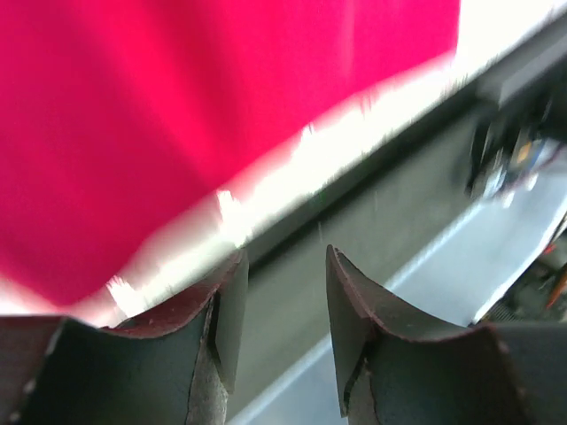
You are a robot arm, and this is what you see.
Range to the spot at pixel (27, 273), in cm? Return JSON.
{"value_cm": 11.1}
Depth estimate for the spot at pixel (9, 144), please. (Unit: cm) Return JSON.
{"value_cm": 8.9}
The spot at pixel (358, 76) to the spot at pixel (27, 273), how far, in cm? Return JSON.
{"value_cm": 15.1}
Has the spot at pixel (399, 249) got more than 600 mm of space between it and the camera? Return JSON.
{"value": false}
